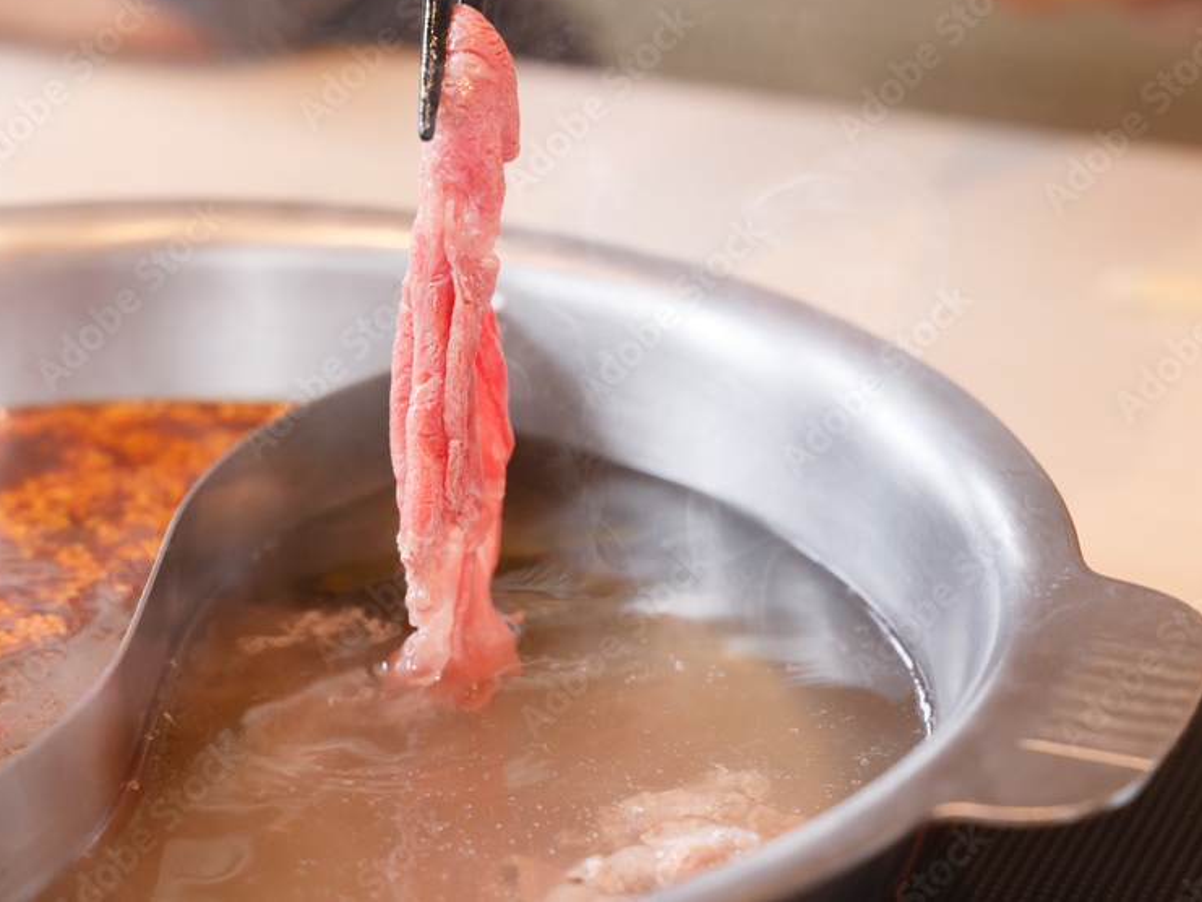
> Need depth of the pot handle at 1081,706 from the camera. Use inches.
12.6 inches.
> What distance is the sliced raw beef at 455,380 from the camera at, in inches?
15.0 inches.
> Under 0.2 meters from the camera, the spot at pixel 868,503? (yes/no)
No.
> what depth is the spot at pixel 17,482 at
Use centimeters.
45.2 centimeters.
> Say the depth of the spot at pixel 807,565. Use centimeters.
42.1 centimeters.
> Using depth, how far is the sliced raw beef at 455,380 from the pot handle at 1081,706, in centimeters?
12.8 centimeters.
